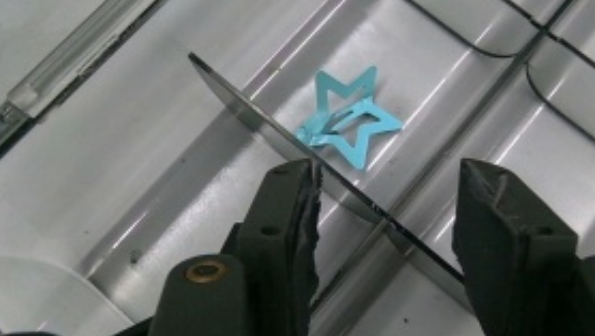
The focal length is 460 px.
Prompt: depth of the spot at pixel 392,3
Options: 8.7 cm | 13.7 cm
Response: 13.7 cm

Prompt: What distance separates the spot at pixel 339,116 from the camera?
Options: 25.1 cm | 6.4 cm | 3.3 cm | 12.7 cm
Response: 12.7 cm

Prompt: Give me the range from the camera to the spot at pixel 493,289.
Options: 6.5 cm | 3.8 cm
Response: 6.5 cm

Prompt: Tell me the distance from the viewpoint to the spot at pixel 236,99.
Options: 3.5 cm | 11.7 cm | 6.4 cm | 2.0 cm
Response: 11.7 cm

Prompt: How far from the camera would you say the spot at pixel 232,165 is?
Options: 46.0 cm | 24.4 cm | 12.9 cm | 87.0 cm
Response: 12.9 cm

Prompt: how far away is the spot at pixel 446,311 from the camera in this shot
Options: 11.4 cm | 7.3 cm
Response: 11.4 cm

